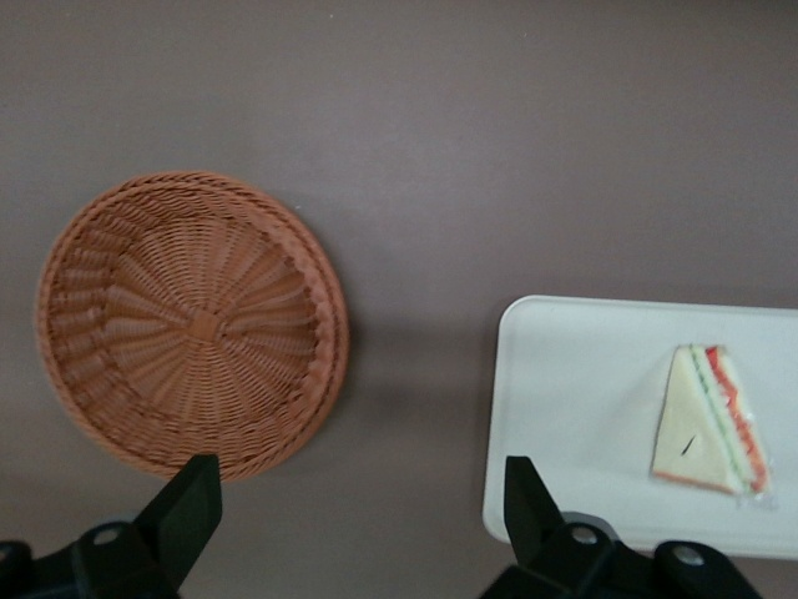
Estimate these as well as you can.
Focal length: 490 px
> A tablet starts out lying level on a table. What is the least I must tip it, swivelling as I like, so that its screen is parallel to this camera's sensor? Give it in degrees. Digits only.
7
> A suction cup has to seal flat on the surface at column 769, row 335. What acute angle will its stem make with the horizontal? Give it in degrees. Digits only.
90
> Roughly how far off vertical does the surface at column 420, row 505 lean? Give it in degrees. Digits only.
90
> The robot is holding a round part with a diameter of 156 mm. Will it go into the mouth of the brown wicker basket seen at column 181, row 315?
yes
